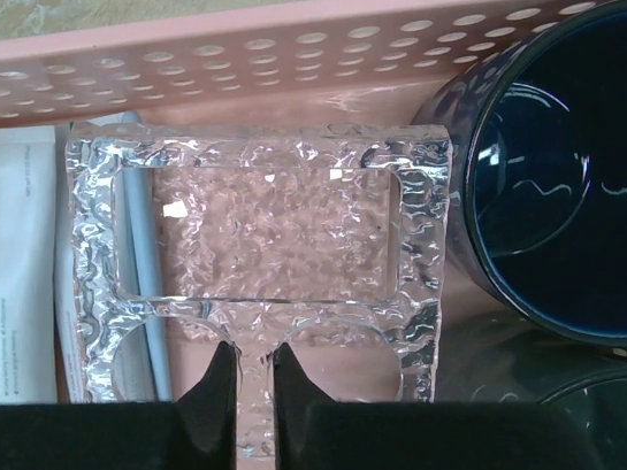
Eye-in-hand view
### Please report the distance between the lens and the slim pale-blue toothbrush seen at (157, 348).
0.201 meters

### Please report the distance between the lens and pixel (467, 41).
0.165 meters

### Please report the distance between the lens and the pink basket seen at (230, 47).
0.139 meters

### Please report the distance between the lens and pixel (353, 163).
0.131 meters

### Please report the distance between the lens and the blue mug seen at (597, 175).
0.205 meters

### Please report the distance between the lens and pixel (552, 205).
0.213 meters

